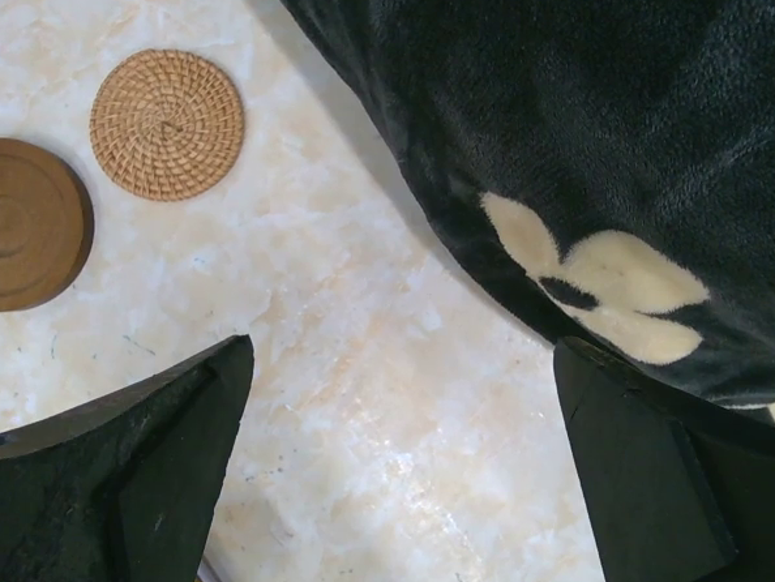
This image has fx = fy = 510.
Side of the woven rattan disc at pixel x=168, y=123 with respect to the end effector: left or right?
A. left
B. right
A.
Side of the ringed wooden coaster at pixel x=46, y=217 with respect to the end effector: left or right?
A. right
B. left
B.
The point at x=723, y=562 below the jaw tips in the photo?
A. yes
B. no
A.
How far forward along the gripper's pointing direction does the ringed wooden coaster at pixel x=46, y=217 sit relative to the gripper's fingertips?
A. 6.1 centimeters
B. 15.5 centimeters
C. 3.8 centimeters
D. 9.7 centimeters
B.
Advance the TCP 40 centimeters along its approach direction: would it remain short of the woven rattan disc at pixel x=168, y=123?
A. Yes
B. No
B.
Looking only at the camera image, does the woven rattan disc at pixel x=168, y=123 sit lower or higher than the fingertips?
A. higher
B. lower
A.
